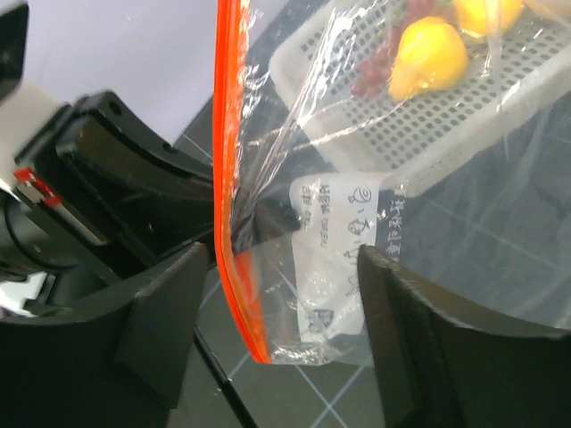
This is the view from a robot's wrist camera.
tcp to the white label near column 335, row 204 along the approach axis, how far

Approx. 4.6 centimeters.

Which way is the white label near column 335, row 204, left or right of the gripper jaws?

Right.

